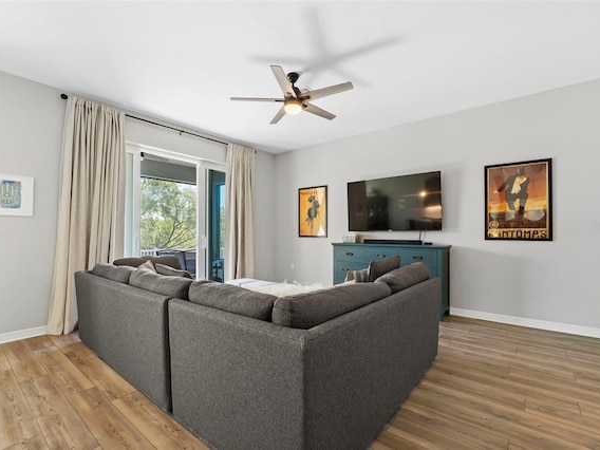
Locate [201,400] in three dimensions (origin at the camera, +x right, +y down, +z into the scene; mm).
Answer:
(-500, 887, 1537)

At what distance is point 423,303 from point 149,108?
12.4 feet

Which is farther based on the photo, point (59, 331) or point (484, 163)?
point (484, 163)

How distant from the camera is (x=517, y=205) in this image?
11.8 feet

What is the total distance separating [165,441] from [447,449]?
4.63ft

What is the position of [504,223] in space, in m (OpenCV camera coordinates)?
(2.40, -0.02, 3.67)

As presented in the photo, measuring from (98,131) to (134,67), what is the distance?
1.12 metres

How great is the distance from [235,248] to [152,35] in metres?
3.36

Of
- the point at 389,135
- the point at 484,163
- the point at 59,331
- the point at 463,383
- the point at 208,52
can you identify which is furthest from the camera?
the point at 389,135

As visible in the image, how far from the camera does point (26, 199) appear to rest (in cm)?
307

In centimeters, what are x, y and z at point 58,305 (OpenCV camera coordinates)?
(-253, 85, 316)

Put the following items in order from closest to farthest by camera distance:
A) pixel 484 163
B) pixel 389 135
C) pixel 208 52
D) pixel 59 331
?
pixel 208 52 < pixel 59 331 < pixel 484 163 < pixel 389 135

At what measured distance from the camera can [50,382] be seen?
212 centimetres

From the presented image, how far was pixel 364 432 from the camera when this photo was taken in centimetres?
147

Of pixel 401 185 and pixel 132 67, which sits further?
pixel 401 185

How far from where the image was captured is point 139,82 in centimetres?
315

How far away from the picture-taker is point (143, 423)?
1.69m

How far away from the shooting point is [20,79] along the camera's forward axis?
3.06m

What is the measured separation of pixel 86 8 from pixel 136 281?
1.94 m

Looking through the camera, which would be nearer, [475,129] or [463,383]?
[463,383]

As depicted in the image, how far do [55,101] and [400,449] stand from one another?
4.38 meters

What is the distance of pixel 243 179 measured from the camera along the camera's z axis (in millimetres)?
5367

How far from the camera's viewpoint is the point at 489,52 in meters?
2.69
